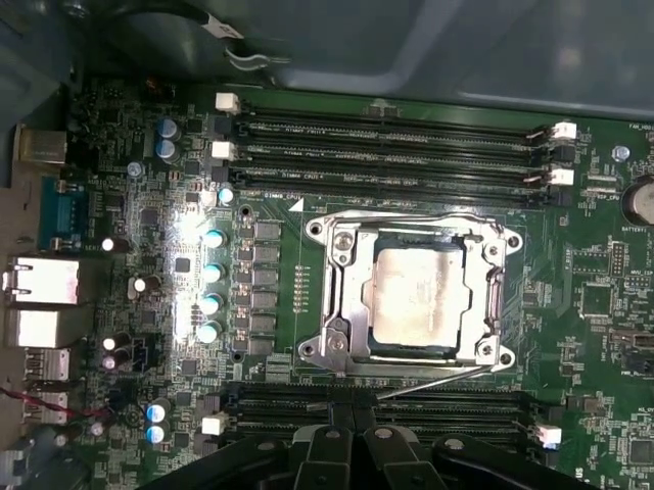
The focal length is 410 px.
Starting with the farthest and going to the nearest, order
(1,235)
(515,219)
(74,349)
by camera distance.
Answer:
(515,219) > (74,349) > (1,235)

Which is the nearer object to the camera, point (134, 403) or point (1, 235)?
point (1, 235)

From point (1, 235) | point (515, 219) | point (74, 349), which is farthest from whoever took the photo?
point (515, 219)

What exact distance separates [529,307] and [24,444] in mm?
228

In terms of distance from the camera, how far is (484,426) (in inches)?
7.55

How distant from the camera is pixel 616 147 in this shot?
0.649 feet

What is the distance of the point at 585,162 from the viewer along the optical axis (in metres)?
0.198

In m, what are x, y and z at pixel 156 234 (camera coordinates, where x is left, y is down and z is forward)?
(0.078, -0.007, 0.184)

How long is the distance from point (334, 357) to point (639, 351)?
0.153m

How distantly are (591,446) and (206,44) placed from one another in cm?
25.5

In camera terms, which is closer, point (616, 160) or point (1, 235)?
point (1, 235)

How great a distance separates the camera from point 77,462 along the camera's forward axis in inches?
7.10

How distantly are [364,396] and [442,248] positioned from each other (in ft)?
0.256

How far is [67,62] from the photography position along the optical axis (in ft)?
0.450

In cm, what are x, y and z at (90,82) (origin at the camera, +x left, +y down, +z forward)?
(10.7, -7.6, 18.2)

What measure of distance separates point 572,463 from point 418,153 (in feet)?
0.563

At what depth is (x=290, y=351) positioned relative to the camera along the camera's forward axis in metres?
0.188

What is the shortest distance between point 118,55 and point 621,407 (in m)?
0.276

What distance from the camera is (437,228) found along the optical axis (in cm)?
18.9

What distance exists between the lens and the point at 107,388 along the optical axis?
18.2cm

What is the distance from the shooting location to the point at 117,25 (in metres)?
0.133

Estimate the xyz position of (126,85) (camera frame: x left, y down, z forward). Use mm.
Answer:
(92, -75, 183)
